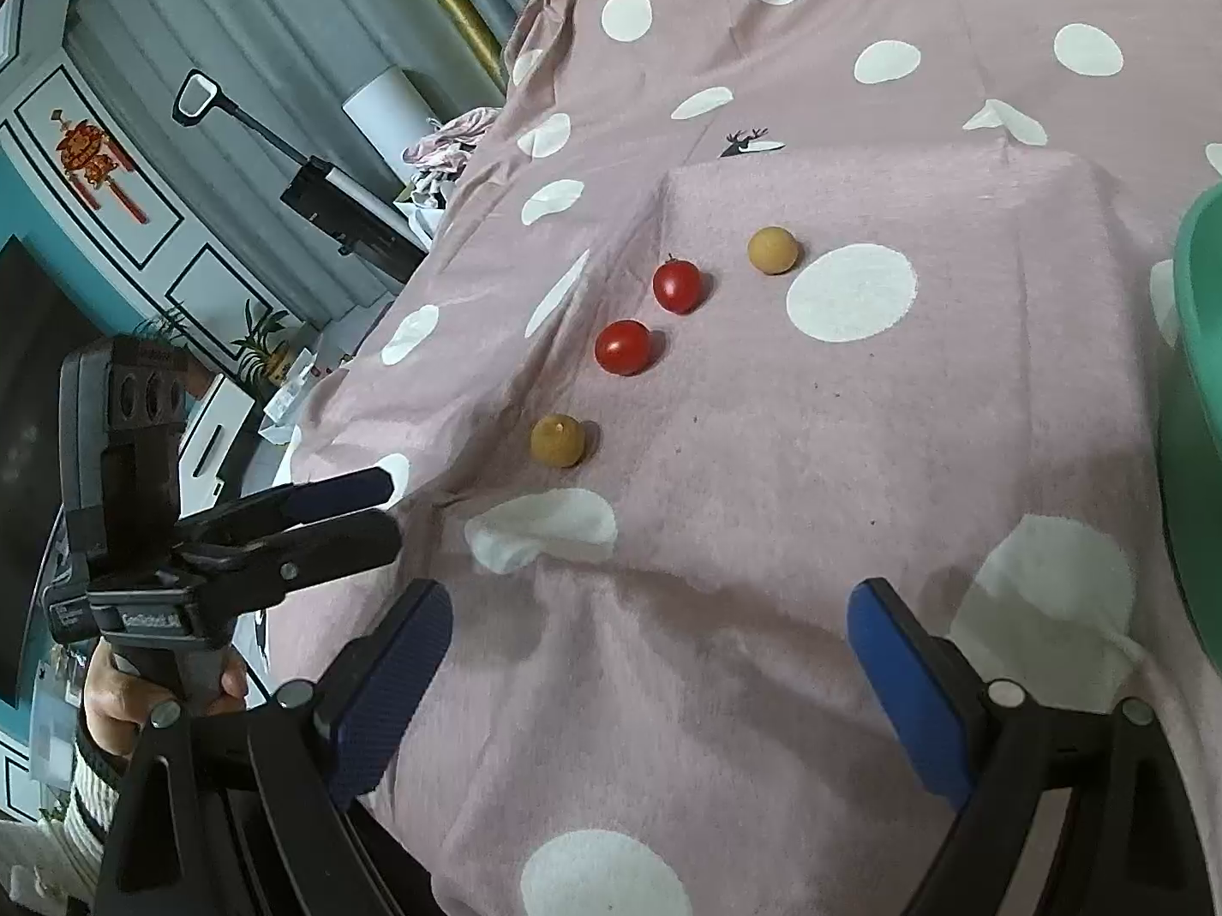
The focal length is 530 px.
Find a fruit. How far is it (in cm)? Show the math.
Location: (621, 345)
Edge pixels: (595, 347), (651, 347)
Size in pixels = 651 − 595 = 56 px
Physical size ≈ 3.0 cm
Distance = focal length × physical size / size in pixels = 530 × 3.0 / 56 = 28.4 cm
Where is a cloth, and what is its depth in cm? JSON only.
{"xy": [997, 94], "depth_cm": 27.6}
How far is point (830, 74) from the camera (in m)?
0.394
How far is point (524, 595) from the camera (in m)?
0.187
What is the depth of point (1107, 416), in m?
0.122
